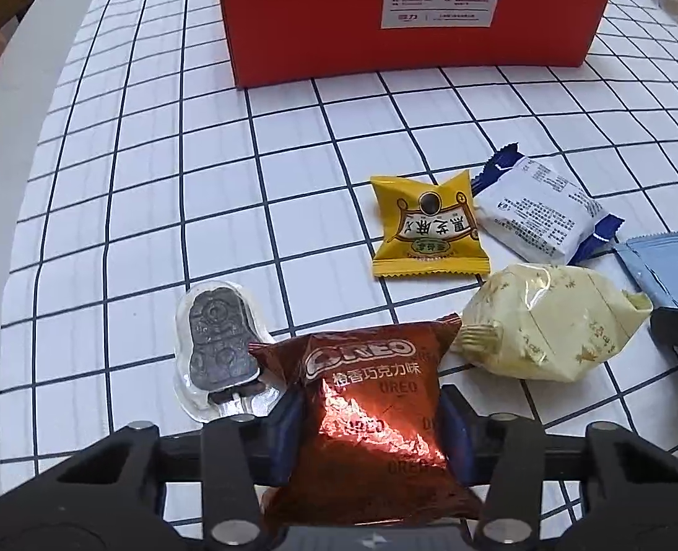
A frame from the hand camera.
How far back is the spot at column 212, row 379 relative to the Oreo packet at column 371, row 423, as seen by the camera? Approximately 7 centimetres.
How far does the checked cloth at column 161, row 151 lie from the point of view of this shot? Approximately 28 centimetres.
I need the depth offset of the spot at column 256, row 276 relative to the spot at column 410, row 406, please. Approximately 10 centimetres.
